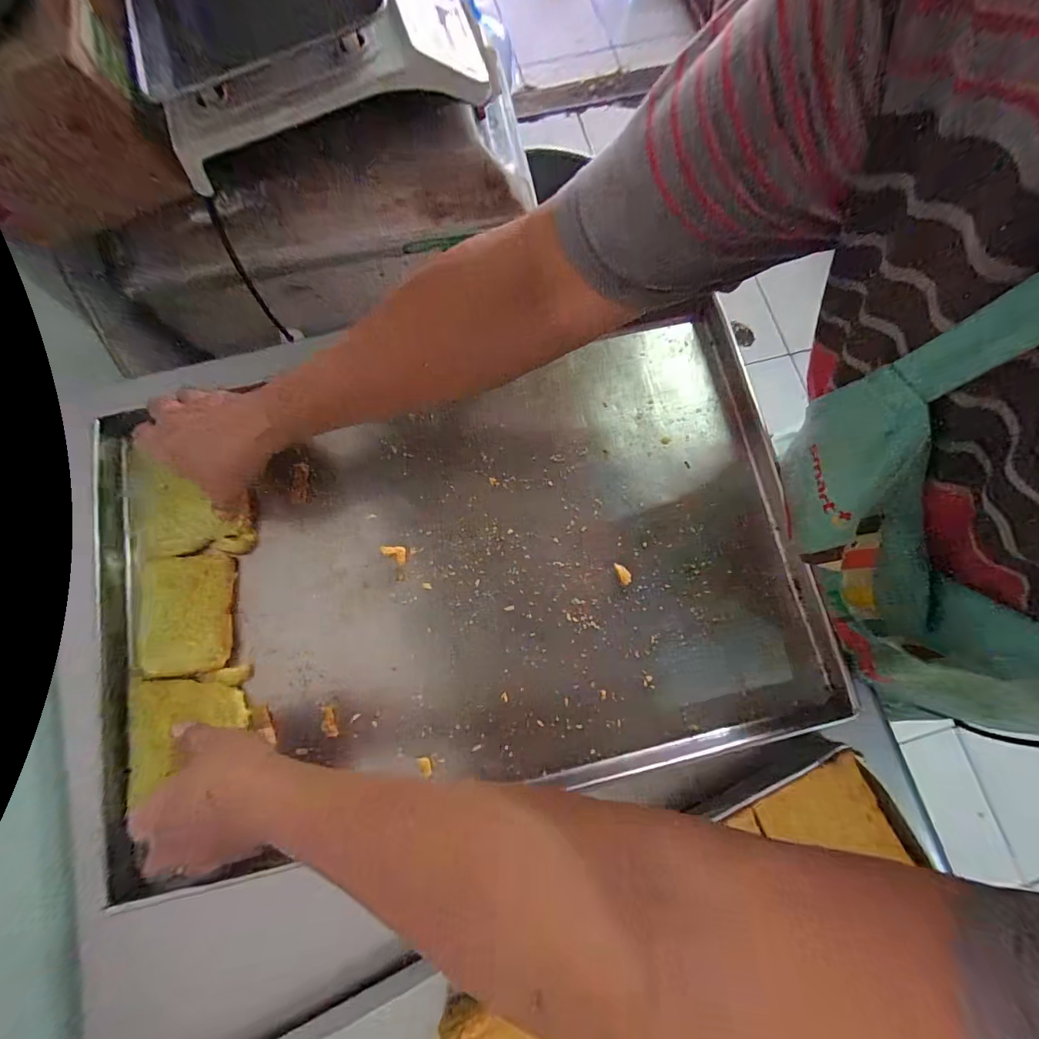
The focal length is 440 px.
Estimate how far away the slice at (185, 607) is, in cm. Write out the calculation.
Edges: (186, 556), (185, 677)
True size: about 10.6 cm
Apparent size = sqrt((186 - 185)^2 + (677 - 556)^2) = 121 px
Distance from the camera = focal length * true size / apparent size = 440 * 10.6 / 121 = 38.5 cm
